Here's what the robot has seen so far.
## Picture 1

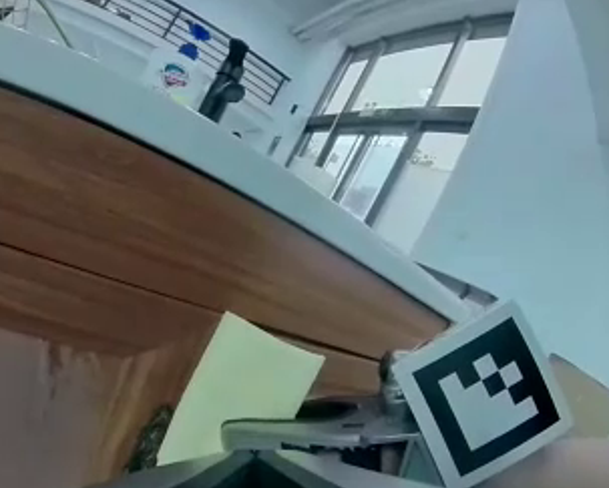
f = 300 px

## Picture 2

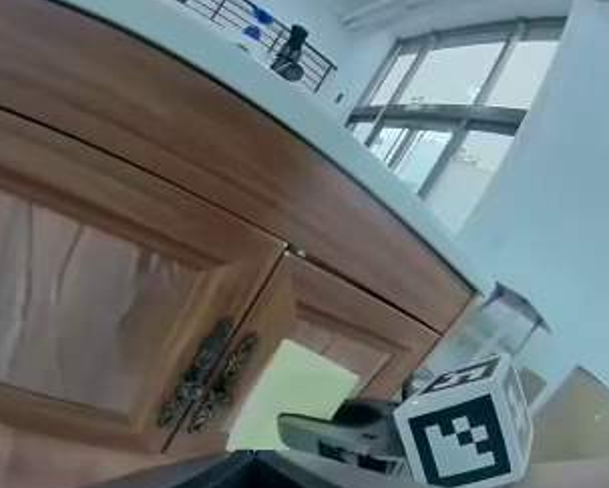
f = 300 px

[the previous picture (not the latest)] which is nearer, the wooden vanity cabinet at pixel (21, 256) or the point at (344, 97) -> The wooden vanity cabinet at pixel (21, 256)
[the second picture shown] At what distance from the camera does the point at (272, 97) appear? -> Around 0.6 ft
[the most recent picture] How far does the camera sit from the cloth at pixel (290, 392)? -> Around 0.8 ft
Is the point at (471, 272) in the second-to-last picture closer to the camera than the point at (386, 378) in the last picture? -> Nope
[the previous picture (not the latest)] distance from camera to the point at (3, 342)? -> Around 0.4 ft
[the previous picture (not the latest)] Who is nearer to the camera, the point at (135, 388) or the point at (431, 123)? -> The point at (135, 388)
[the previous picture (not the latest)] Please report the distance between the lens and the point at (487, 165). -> Around 8.6 ft
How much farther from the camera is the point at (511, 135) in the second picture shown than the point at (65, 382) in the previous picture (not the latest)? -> 9.8 ft
